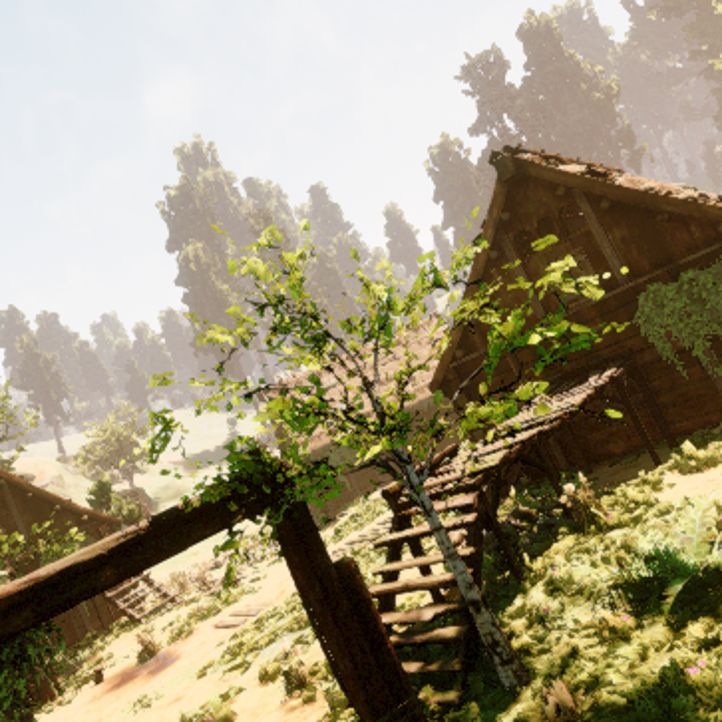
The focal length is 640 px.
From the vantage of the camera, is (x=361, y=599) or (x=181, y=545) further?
(x=361, y=599)

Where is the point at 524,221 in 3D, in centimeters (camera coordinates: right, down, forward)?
(407, -358, 1679)

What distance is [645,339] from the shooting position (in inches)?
612

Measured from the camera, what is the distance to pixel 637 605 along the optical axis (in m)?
7.20

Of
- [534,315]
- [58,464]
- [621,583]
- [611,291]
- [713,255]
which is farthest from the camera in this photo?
[58,464]

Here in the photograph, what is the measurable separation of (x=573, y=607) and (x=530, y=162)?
11.2 meters

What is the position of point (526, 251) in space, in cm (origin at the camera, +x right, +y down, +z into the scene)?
(502, -343, 2050)

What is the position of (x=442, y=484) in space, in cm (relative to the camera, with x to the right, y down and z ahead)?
(115, 183, 963)

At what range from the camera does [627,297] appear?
15583 millimetres

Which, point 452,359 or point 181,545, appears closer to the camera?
point 181,545

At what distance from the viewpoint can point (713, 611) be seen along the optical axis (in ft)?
21.3

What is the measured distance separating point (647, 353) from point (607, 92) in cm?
7187

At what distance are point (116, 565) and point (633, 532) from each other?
17.1 ft

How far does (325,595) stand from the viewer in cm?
634

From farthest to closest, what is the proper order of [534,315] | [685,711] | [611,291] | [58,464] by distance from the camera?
[58,464] → [534,315] → [611,291] → [685,711]

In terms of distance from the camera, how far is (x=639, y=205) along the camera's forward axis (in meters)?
15.4

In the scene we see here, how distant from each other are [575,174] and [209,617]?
47.5ft

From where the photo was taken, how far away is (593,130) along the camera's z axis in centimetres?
8124

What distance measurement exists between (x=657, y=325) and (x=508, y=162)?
16.9 feet

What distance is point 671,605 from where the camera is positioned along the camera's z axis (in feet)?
22.2

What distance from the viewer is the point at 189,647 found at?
50.0 ft

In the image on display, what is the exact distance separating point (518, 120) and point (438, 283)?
8134 centimetres

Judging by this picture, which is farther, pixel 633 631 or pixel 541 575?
pixel 541 575
